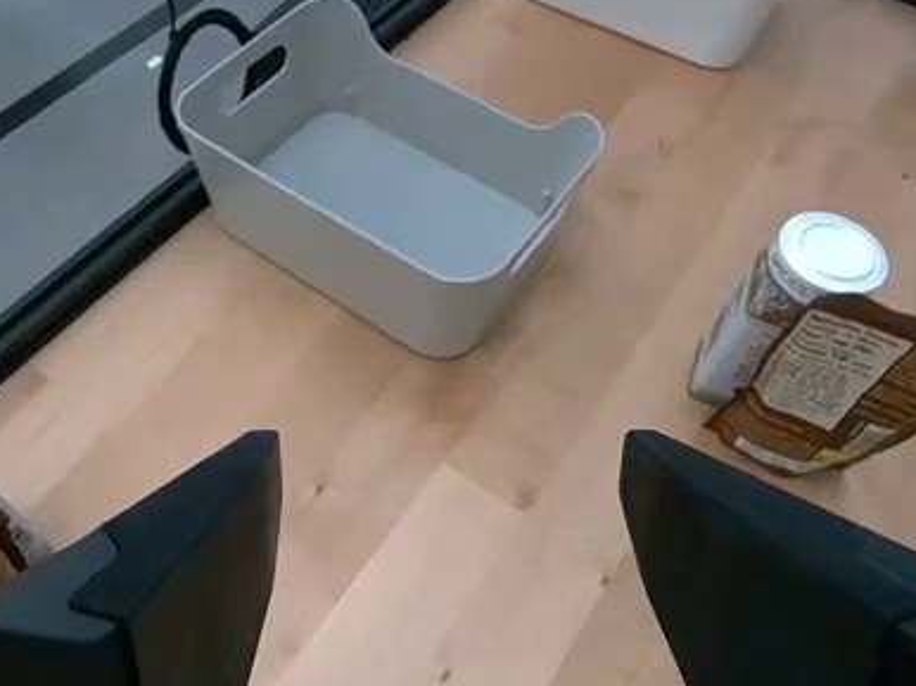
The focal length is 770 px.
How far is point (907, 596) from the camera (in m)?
0.06
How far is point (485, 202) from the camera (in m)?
0.47
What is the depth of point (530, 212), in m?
0.46
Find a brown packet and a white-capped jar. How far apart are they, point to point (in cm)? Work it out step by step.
Brown packet: pixel (869, 371), depth ≈ 31.0 cm
White-capped jar: pixel (827, 255), depth ≈ 31.6 cm
Offset across the image ≈ 5.0 cm
Depth offset = 31.6 - 31.0 = 0.6 cm
Straight-line distance = √(offset across the image² + depth offset²) = √(5.0² + 0.6²) = 5.0 cm
